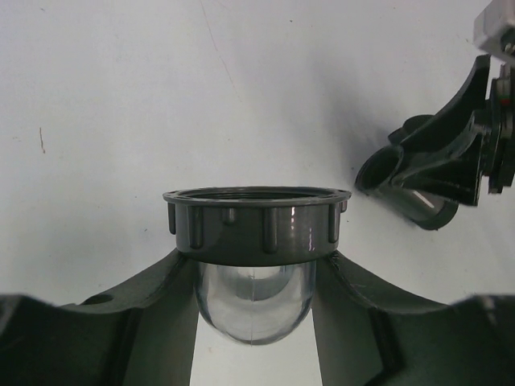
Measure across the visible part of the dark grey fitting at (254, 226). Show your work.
Actual size: about 6.2 cm
Endpoints: (170, 226), (339, 226)
Size in the image = 339 - 170 = 169 px
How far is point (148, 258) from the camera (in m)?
0.29
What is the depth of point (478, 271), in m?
0.42
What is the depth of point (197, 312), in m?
0.13
